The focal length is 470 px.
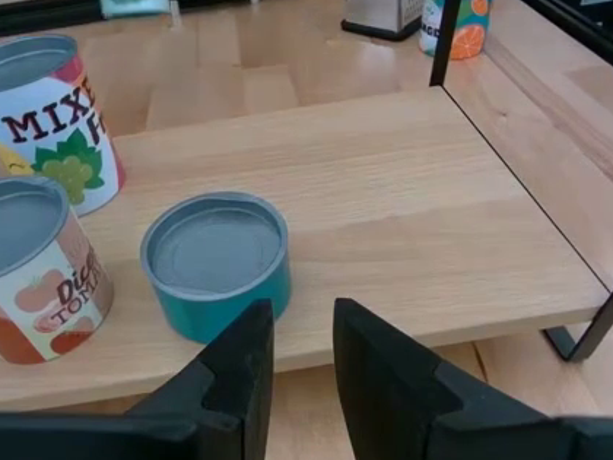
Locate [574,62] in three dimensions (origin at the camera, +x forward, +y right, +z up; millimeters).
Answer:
(463, 245, 155)

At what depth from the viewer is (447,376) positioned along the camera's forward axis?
0.071m

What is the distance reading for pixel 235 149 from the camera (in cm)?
30.9

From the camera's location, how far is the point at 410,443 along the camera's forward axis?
0.065 meters

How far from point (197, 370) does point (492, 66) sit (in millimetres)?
472

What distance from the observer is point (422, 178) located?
0.915 ft

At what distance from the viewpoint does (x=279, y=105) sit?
1.413ft

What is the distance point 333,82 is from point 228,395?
1.405ft

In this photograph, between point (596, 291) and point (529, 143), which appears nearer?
point (596, 291)

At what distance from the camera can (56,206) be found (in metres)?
0.193

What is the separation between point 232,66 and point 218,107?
0.269 feet

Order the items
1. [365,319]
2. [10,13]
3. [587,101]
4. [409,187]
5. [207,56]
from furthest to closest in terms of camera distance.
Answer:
[10,13] > [207,56] > [587,101] > [409,187] > [365,319]

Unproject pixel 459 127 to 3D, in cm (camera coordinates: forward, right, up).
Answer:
(31.4, 9.6, 6.5)

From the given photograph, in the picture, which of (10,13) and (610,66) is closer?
(610,66)

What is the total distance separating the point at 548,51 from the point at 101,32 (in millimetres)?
510

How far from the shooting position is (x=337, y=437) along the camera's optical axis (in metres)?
0.221

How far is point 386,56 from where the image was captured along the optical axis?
0.491 metres

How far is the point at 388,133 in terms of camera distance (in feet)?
1.026

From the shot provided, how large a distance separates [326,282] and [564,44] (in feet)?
1.358

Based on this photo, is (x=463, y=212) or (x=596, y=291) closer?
(x=596, y=291)

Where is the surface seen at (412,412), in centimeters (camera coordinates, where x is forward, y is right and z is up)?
(6.5, 1.4, -2.4)

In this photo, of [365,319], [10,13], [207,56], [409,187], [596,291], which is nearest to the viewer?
[365,319]

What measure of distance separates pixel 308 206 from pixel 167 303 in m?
0.105
